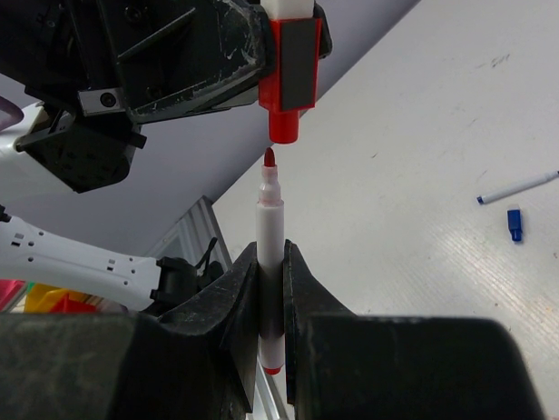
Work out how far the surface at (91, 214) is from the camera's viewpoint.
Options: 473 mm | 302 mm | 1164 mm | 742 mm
742 mm
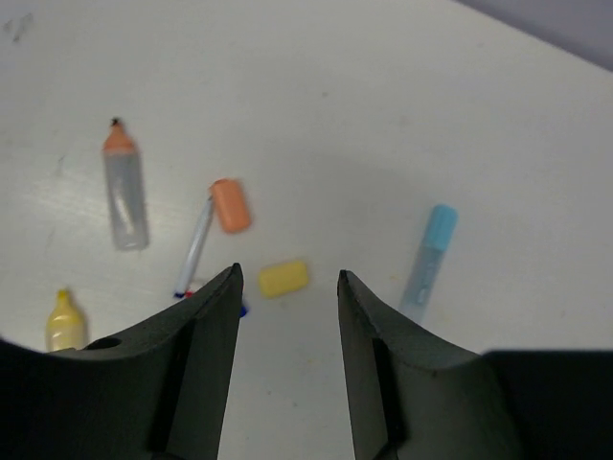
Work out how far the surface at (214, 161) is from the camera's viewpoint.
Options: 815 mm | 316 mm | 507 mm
316 mm
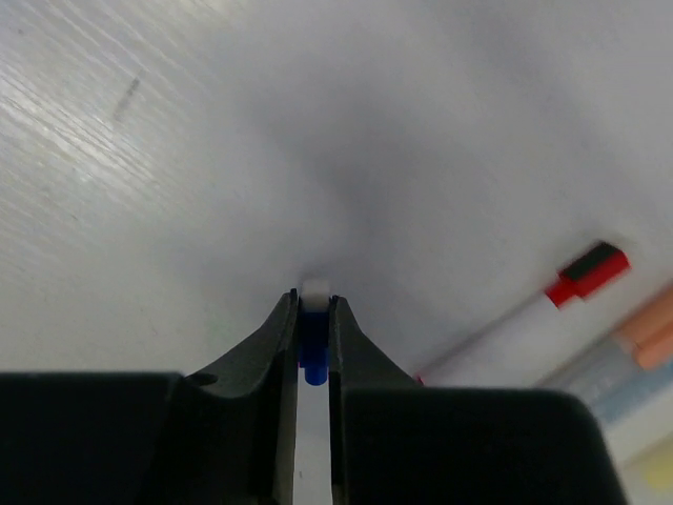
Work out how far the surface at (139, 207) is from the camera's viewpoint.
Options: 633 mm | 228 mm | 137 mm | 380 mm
137 mm
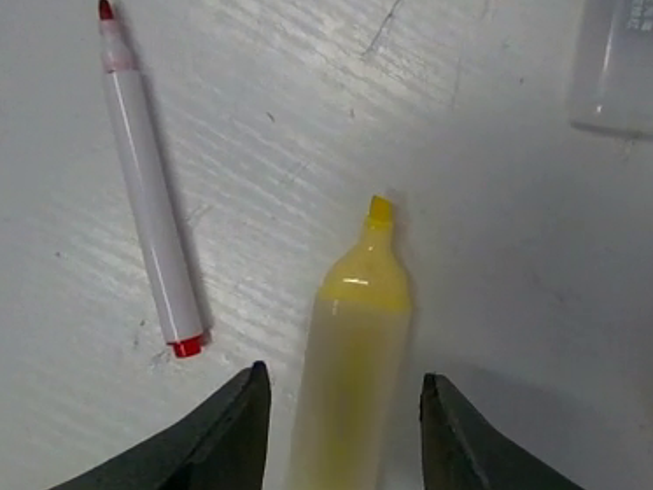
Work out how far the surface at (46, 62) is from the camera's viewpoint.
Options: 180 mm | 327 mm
180 mm
